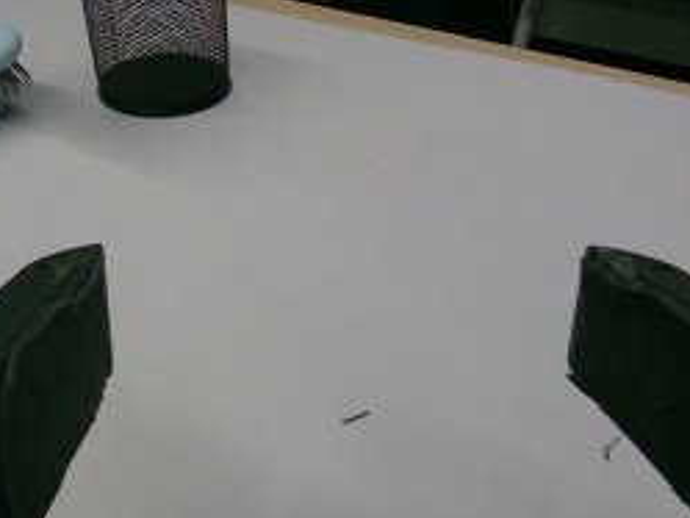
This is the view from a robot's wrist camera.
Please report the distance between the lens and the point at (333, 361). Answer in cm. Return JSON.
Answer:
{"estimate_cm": 21.2}
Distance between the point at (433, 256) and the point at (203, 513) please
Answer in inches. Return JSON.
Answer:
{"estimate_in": 5.6}
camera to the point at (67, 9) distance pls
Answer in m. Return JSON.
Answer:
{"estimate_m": 0.474}
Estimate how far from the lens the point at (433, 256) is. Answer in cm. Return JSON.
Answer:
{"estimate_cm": 26.1}
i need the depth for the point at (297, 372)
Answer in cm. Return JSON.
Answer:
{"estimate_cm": 20.7}
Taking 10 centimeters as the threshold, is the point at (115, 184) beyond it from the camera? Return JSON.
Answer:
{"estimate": true}
